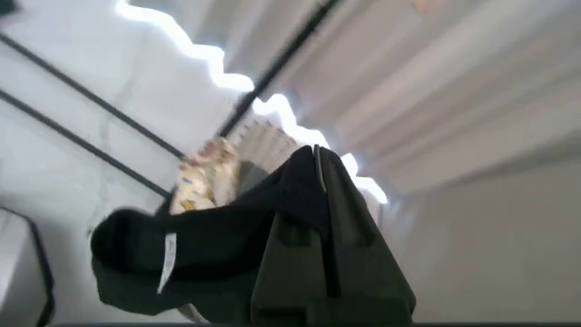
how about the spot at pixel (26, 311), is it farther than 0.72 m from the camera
No.
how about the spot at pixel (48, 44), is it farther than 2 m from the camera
No.
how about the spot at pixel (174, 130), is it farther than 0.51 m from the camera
Yes.
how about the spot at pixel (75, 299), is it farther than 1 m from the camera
No.
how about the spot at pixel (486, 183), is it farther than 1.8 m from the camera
No.
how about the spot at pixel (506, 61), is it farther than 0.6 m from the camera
Yes.
